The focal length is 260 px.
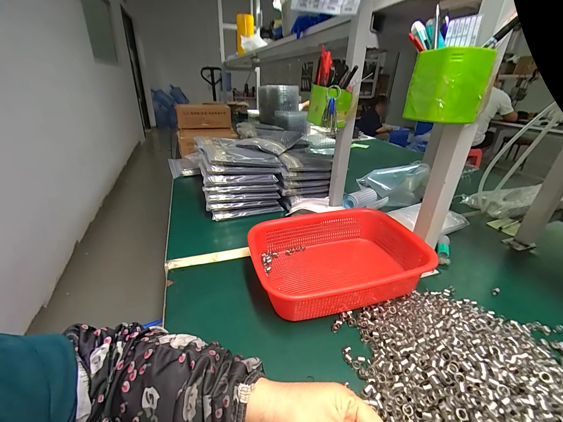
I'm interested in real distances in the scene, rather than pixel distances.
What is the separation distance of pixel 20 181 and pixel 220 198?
137.2cm

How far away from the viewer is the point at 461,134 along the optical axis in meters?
0.368

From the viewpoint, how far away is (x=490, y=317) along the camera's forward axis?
39.2cm

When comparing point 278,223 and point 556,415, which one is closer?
point 556,415

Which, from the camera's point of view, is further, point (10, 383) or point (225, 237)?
point (225, 237)

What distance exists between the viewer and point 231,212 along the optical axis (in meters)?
0.685

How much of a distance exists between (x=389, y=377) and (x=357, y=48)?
24.79 inches

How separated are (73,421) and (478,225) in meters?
0.859

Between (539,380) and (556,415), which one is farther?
(539,380)

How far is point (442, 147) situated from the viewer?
393 millimetres

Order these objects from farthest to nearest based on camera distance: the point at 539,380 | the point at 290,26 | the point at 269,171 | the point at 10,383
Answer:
the point at 290,26
the point at 269,171
the point at 539,380
the point at 10,383

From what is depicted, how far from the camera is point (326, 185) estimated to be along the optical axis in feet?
2.451

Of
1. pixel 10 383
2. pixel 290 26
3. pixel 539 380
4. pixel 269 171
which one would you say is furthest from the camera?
pixel 290 26

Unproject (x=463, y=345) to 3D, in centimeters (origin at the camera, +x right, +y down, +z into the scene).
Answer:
(22.0, 16.3, 31.3)

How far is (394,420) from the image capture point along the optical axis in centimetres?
27.0

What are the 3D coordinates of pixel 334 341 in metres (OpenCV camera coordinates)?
(0.074, 0.182, 0.360)

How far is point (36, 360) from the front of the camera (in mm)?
209

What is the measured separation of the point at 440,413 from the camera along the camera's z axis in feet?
0.876

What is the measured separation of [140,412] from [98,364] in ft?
0.196

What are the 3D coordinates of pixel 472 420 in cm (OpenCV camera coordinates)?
(18.7, 20.6, 25.4)

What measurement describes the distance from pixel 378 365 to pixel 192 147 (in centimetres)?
114.9

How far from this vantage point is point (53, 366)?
221 millimetres

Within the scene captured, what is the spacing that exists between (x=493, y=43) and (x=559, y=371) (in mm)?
411
